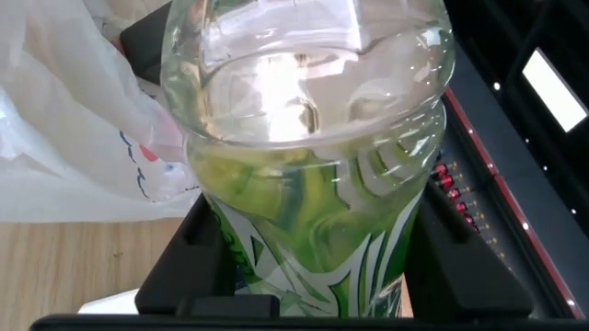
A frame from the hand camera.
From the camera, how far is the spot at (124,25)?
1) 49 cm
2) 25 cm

2

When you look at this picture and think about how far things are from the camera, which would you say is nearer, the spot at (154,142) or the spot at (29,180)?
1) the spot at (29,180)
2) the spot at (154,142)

1

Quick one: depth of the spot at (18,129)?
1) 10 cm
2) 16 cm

1

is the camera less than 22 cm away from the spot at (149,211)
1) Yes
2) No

1

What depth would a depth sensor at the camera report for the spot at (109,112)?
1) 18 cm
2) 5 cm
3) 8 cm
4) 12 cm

1

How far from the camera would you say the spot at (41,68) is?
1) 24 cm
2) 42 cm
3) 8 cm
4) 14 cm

4

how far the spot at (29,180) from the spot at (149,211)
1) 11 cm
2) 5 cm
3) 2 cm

2

